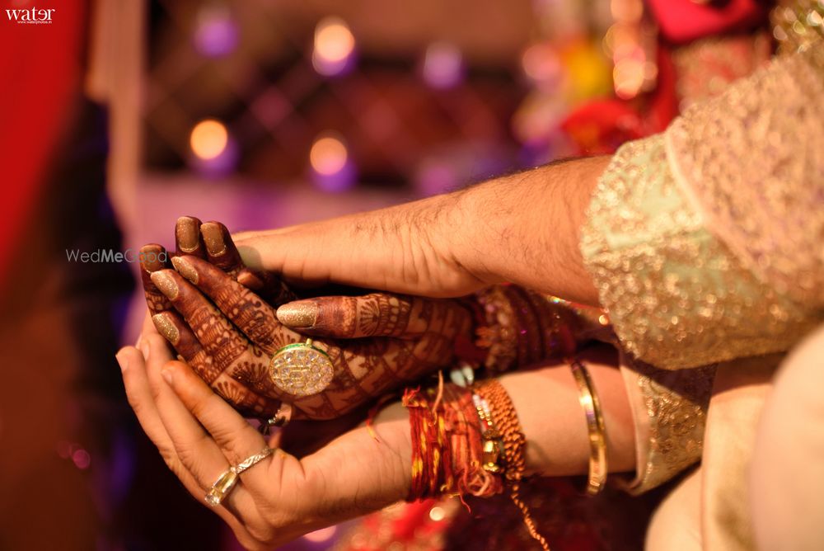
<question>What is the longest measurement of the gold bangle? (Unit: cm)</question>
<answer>6.9 centimeters.</answer>
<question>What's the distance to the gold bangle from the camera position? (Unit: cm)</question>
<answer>The gold bangle sits about 47.1 centimeters away.</answer>
